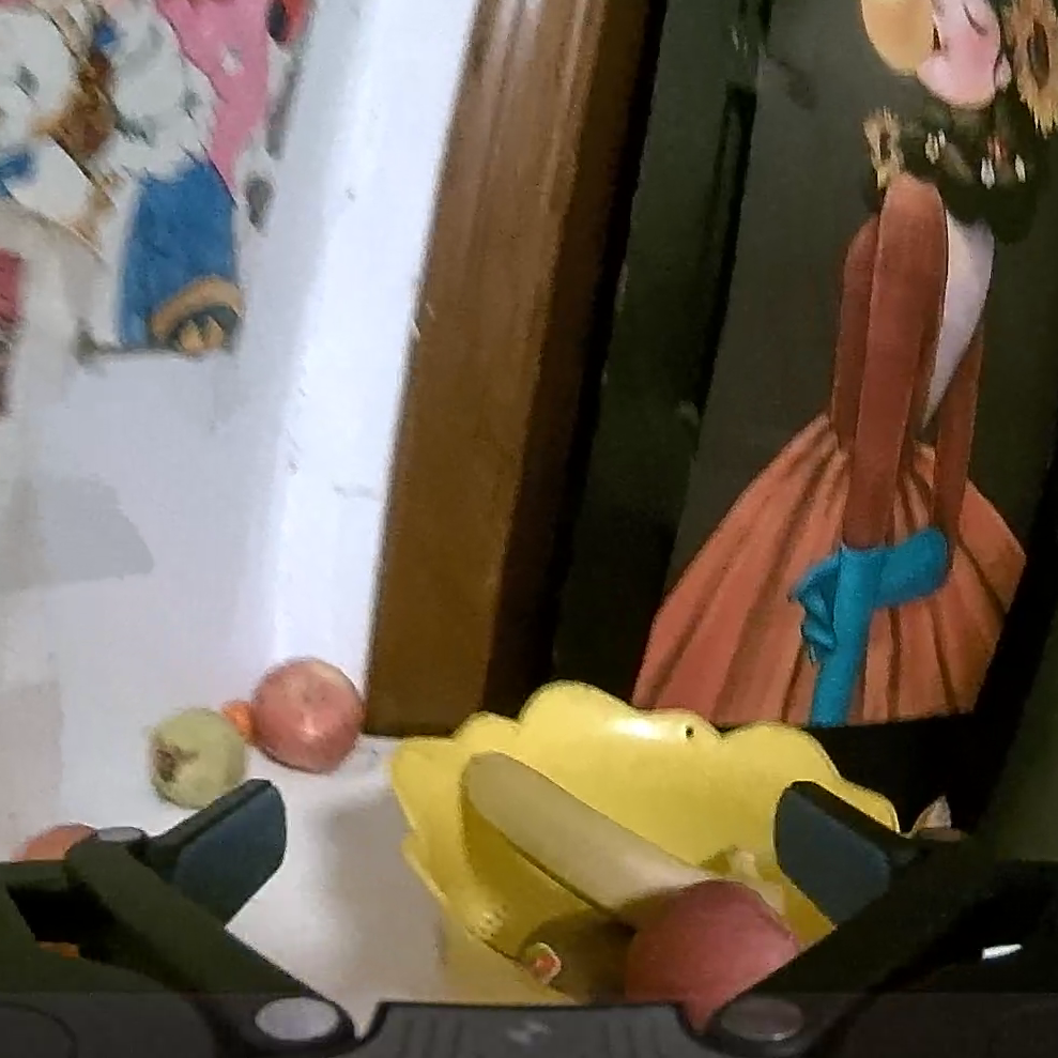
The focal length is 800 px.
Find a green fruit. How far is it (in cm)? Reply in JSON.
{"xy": [198, 760], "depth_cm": 37.7}
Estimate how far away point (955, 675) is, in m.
0.977
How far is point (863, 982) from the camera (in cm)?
6.3
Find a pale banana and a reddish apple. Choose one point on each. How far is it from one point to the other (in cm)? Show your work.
Pale banana: pixel (578, 840), depth ≈ 28.2 cm
Reddish apple: pixel (310, 717), depth ≈ 43.8 cm
Gap across the image ≈ 14.4 cm
Depth gap = 43.8 − 28.2 = 15.6 cm
Total distance = √(gap across the image² + depth gap²) = √(14.4² + 15.6²) = 21.2 cm
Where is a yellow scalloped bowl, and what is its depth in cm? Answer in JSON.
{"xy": [631, 765], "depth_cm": 36.9}
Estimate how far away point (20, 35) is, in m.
0.176
